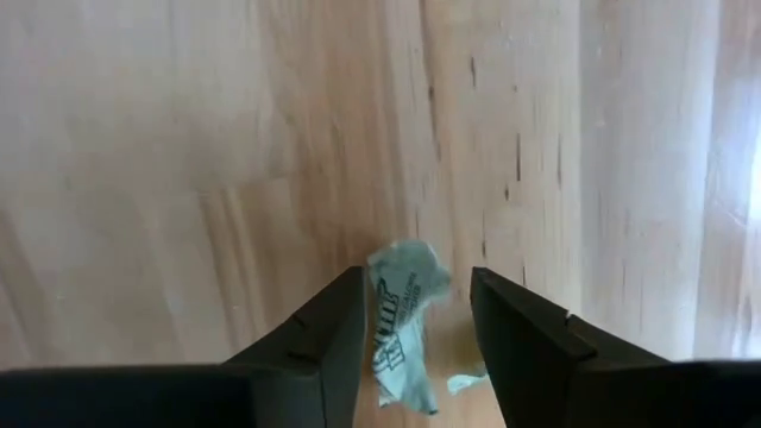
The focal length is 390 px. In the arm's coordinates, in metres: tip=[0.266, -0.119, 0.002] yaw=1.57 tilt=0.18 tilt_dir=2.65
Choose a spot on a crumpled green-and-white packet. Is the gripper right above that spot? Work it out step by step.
Crumpled green-and-white packet: pixel (398, 312)
Spot straight below the gripper: (419, 270)
Gap right in the picture ≈ -0.007 m
Gap up in the picture ≈ -0.011 m
Picture right, in the arm's axes = (cos(yaw), sin(yaw)) = (cos(1.57), sin(1.57)) = (0.001, 1.000)
Picture up, in the arm's axes = (-sin(yaw), cos(yaw)) = (-1.000, 0.001)
Move = gap right × picture right + gap up × picture up = -0.007 × (0.001, 1.000) + (-0.011) × (-1.000, 0.001) = (0.011, -0.007) m
New position = tip + move = (0.266, -0.119) + (0.011, -0.007) = (0.277, -0.126) m
Length of the move = √(0.011² + (-0.007)²) = 0.013 m
Lined up (within 0.02 m)? 0.013 < 0.02, so yes
